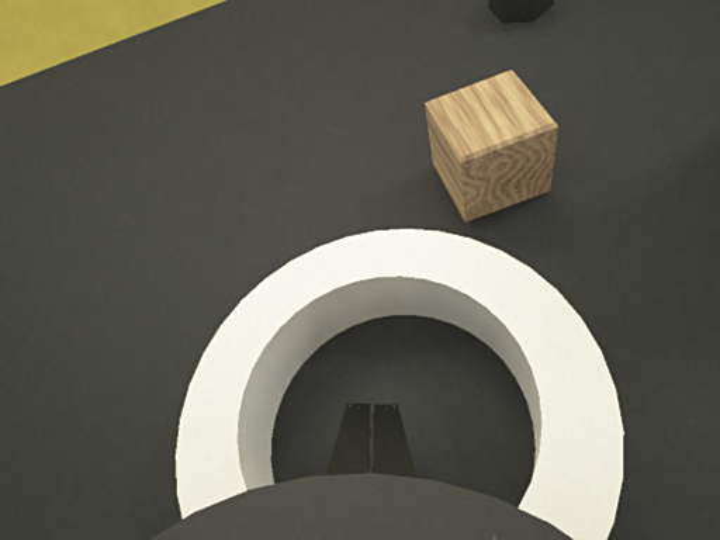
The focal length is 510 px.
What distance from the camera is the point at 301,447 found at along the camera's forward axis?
0.149 m

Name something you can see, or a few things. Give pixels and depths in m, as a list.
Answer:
- cube (491, 145): 0.155 m

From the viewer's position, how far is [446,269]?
0.470 ft

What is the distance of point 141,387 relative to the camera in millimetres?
173

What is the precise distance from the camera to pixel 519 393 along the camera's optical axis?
0.144 meters

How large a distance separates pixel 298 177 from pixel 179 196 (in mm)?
55

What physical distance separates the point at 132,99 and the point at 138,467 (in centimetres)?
19.9

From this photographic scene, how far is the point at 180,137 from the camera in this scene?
0.245 metres

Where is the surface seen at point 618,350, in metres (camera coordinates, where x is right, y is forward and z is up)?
(0.073, 0.144, -0.023)

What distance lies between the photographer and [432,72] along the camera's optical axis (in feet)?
0.753

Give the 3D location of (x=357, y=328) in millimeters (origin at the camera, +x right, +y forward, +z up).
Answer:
(-1, 167, -19)

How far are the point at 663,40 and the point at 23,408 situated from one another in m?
0.284

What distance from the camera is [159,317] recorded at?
18.8 cm

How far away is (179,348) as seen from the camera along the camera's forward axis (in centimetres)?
17.8

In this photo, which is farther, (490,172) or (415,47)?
(415,47)

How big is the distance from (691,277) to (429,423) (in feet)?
0.293

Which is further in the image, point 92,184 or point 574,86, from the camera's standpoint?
point 92,184

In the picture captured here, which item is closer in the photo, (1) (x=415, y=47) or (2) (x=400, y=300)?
(2) (x=400, y=300)
